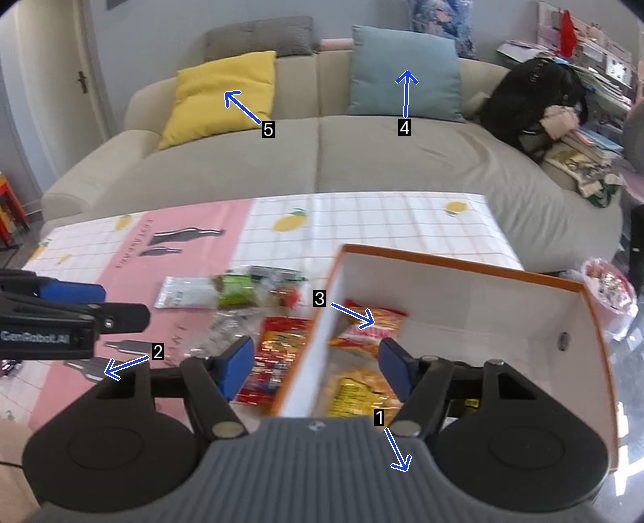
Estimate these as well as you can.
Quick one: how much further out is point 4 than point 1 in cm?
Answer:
87.3 centimetres
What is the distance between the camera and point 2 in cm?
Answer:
33.5 centimetres
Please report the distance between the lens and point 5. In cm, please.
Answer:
94.8 centimetres
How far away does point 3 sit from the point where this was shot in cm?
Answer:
31.2 centimetres
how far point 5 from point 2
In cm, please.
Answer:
101.5 centimetres
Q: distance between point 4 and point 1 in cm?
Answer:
121.2 centimetres
